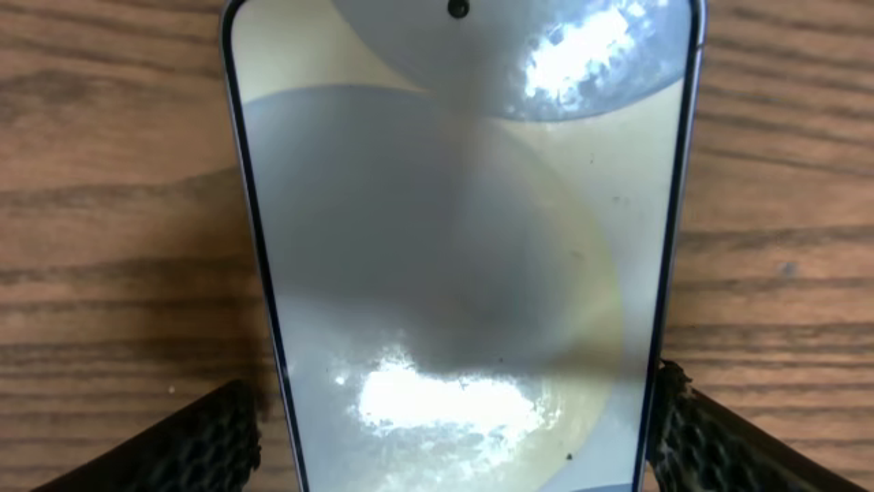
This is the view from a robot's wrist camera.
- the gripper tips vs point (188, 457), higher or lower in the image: Higher.
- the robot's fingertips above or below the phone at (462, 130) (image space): Below.
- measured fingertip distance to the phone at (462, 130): 5.8cm.
